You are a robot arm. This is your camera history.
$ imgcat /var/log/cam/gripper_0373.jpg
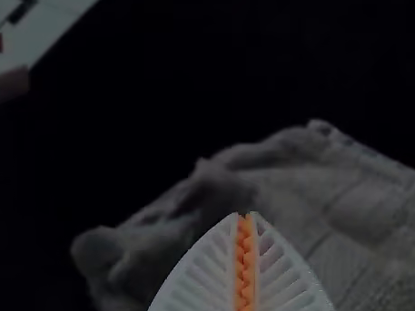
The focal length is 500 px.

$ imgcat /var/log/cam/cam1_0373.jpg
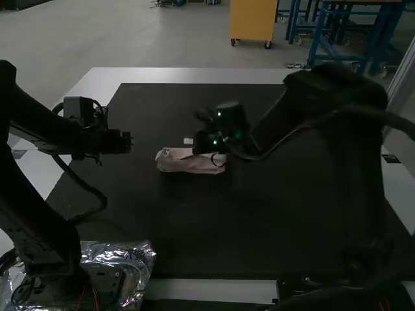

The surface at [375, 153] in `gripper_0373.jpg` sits 227 mm from the camera.
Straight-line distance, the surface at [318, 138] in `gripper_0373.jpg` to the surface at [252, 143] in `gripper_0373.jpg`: 39 mm.
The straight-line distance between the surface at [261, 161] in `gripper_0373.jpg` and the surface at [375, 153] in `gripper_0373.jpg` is 59 mm.
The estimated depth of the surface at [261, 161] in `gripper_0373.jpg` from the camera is 255 mm.
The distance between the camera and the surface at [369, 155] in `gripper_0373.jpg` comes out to 228 mm.
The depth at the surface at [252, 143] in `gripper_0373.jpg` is 270 mm.
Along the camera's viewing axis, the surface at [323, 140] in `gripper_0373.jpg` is 245 mm out.
